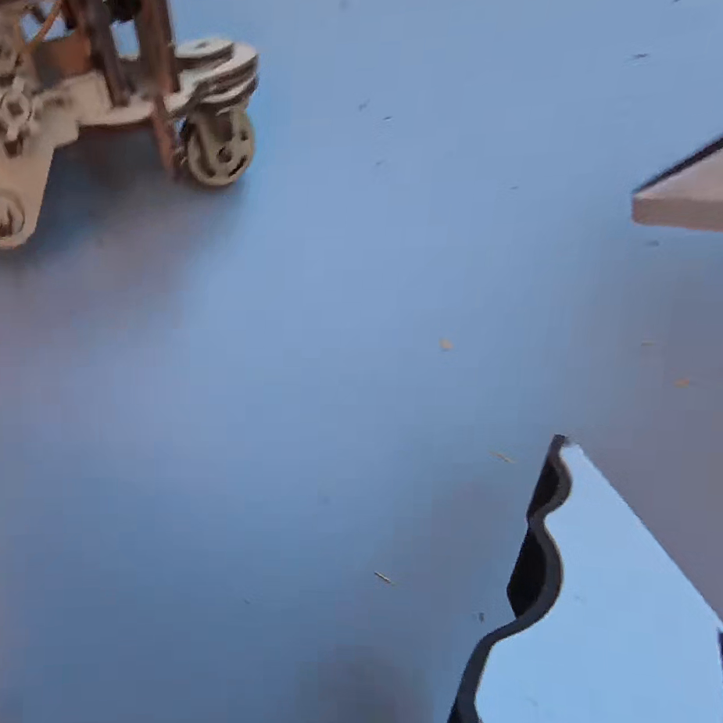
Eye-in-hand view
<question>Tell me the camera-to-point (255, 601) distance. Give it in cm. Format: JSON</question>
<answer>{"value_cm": 14.2}</answer>
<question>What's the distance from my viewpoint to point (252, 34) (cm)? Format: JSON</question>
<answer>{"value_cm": 21.0}</answer>
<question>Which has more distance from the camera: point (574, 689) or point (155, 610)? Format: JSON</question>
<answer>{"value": "point (155, 610)"}</answer>
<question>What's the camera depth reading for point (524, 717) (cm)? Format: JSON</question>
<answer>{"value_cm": 7.0}</answer>
